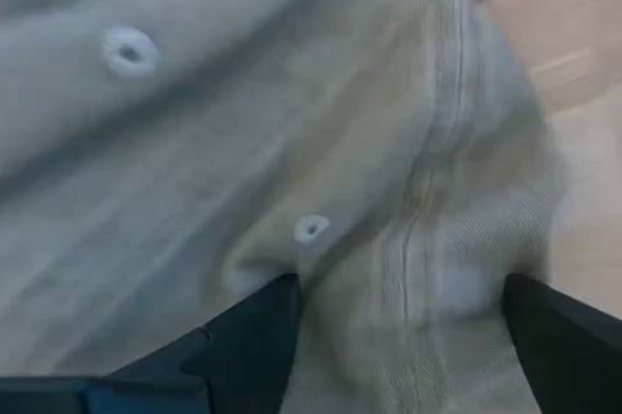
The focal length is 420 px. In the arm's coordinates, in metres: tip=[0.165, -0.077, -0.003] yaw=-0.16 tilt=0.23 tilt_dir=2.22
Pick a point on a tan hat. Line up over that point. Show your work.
Tan hat: pixel (221, 134)
Where the gripper would land: (404, 286)
Offset right in the picture ≈ -0.051 m
Offset up in the picture ≈ 0.038 m
Picture right, in the arm's axes = (cos(yaw), sin(yaw)) = (cos(-0.16), sin(-0.16)) = (0.987, -0.159)
Picture up, in the arm's axes = (-sin(yaw), cos(yaw)) = (0.159, 0.987)
Move = offset right × picture right + offset up × picture up = -0.051 × (0.987, -0.159) + 0.038 × (0.159, 0.987) = (-0.044, 0.046) m
New position = tip + move = (0.165, -0.077) + (-0.044, 0.046) = (0.121, -0.031) m
Distance to move = √((-0.044)² + 0.046²) = 0.064 m
Lined up before the move (within 0.02 m)? 0.064 ≥ 0.02, so no
